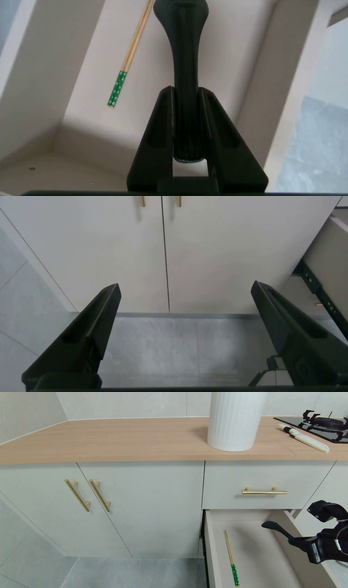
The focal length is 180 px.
How much farther from the camera is the chopsticks located at (130, 51) than point (57, 59) (mm)? Roughly is fine. Answer in a sentence. Answer: The camera's distance to the chopsticks located at (130, 51) is greater than its distance to point (57, 59) by 74mm.
Quick one: depth of the drawer located at (44, 81) (mm)? Roughly is fine. Answer in a sentence. Answer: The distance from the camera to the drawer located at (44, 81) comes out to 278mm.
which is deeper point (27, 92) or point (228, 86)
Answer in a sentence. Answer: As for point (27, 92) and point (228, 86), the farther away is point (228, 86).
how far is it the chopsticks located at (130, 51) to the drawer located at (44, 81)
Answer in mm. Roughly is fine. Answer in a sentence. Answer: Measured point to point, the chopsticks located at (130, 51) and the drawer located at (44, 81) are 161mm apart.
Estimate depth: point (208, 79). Answer in mm. Roughly is fine. Answer in a sentence. Answer: The distance from the camera to point (208, 79) comes out to 370mm.
